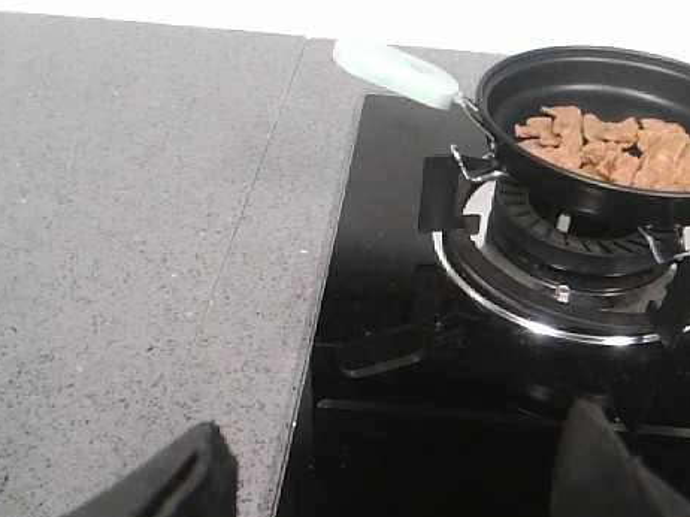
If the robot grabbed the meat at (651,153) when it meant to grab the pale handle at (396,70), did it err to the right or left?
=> right
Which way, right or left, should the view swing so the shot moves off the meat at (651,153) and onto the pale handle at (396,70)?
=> left
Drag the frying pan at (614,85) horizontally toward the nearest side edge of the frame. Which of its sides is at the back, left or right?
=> left
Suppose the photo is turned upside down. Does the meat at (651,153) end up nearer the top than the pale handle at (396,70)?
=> yes
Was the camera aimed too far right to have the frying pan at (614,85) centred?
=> no
